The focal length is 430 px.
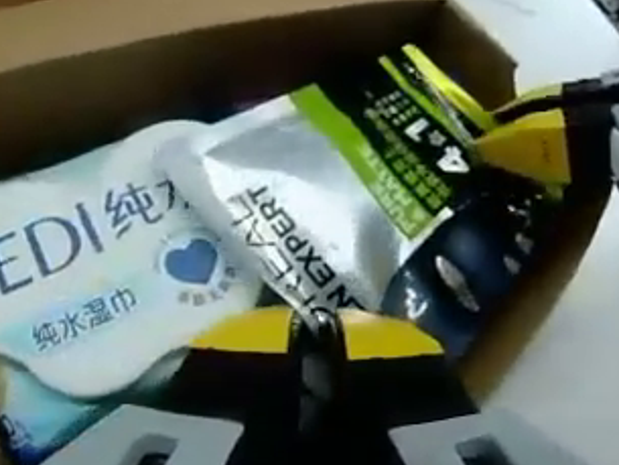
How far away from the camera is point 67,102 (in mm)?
121

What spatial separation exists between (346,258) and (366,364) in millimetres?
52

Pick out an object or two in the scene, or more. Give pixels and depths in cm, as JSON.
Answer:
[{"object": "open shoe box", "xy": [145, 43], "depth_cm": 12.4}]

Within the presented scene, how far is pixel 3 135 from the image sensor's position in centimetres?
11.2

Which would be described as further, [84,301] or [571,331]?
[571,331]

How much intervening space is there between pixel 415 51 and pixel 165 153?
14.3cm

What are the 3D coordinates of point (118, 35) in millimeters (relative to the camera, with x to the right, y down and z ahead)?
(-63, -61, 119)

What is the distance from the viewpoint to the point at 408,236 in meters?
0.155

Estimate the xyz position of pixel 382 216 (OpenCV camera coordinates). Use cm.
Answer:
(2.6, -0.5, 15.3)

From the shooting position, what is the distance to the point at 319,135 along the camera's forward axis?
15.9 centimetres

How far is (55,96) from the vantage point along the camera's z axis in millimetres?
116

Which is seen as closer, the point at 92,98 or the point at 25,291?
the point at 25,291

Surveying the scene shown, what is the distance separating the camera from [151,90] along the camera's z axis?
0.141 metres

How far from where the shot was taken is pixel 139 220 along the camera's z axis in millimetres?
123

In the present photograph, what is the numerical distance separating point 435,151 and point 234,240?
0.322ft

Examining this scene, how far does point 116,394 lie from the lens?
10.6 cm

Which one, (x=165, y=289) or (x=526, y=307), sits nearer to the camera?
(x=165, y=289)
